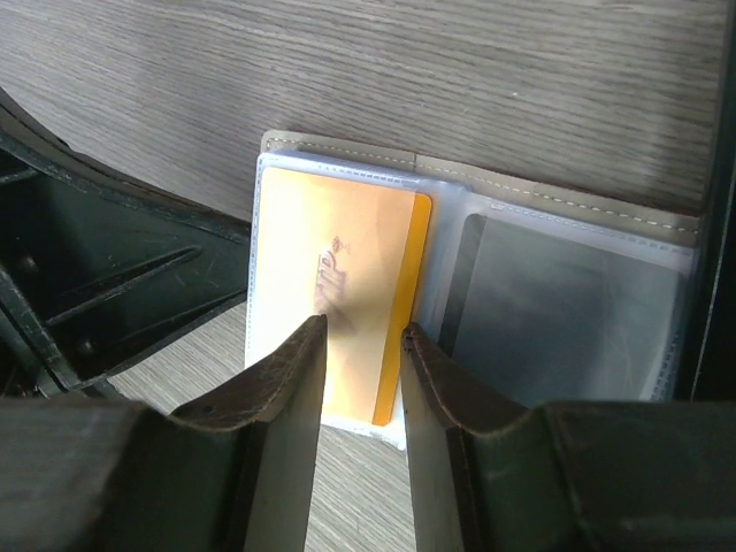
spatial distance the surface at (593, 112) to the surface at (623, 423): 0.104 m.
the surface at (332, 383) depth value: 0.156 m.
depth reading for the surface at (593, 112): 0.114 m.
larger camera distance the surface at (469, 315) or the surface at (230, 67): The surface at (230, 67).
